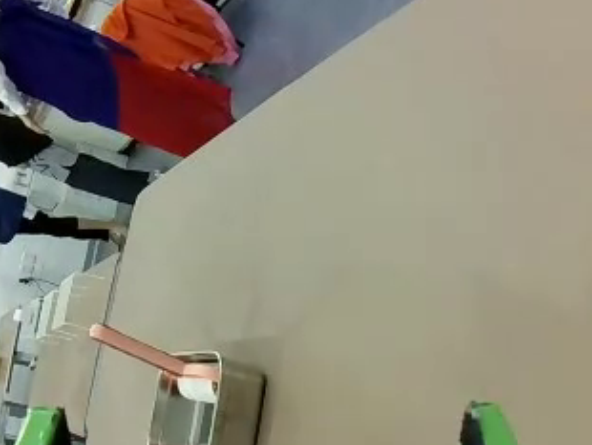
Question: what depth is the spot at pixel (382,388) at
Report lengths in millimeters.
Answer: It's about 530 millimeters away.

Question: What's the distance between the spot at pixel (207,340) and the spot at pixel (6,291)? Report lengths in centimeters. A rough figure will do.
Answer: Straight line: 414 centimeters.

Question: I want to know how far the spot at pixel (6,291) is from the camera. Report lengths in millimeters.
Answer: Its depth is about 4516 millimeters.

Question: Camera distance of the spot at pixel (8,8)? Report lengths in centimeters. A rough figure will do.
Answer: About 227 centimeters.

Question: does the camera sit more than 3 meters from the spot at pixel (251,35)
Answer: Yes.

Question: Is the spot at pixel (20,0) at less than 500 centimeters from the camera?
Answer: Yes.

